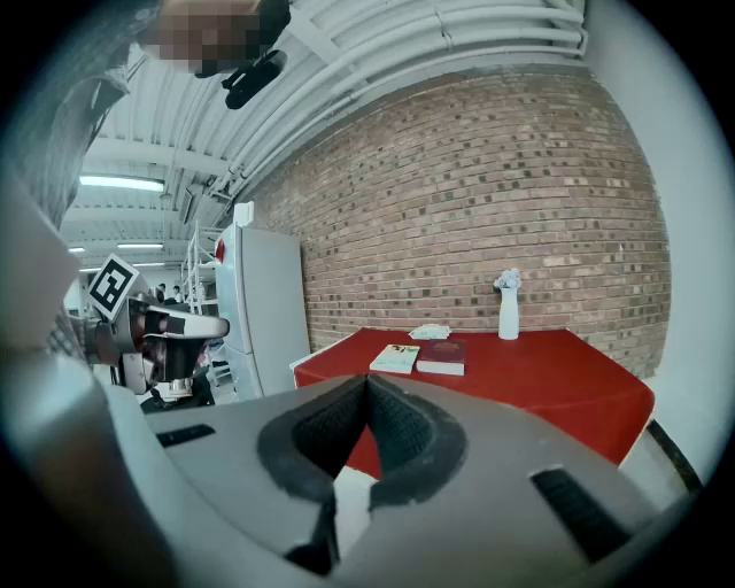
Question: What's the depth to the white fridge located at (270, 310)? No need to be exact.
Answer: 111 cm

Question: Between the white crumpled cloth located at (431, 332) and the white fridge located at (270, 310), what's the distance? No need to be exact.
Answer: 103 cm

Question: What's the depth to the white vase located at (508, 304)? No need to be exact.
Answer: 66 cm

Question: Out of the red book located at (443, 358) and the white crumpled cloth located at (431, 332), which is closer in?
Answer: the red book

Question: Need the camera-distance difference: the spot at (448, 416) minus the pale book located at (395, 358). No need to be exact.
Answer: -57 cm

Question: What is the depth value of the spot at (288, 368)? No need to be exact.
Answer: 119 cm

